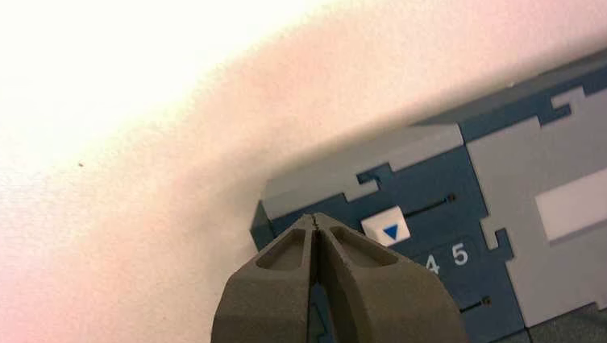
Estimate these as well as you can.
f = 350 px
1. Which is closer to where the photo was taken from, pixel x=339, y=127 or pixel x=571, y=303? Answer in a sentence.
Pixel x=571, y=303 sits closer.
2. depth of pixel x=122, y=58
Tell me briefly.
About 9.3 inches from the camera.
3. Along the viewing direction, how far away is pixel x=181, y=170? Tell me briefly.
Roughly 9.6 inches from the viewpoint.
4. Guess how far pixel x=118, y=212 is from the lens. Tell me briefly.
About 9.6 inches from the camera.
